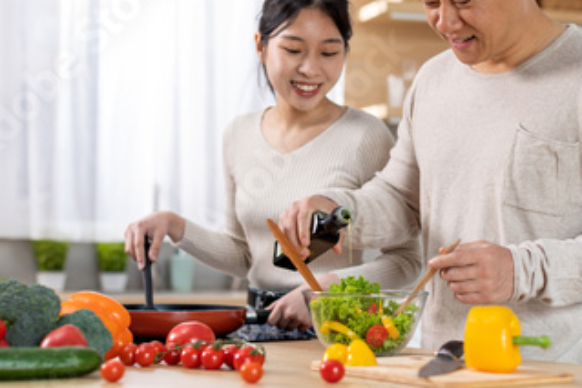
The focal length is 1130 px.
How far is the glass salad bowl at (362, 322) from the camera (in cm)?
171.2
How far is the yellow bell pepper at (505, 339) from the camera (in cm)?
153.8
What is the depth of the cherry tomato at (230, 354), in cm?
162.9
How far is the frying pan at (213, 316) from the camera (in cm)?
195.3
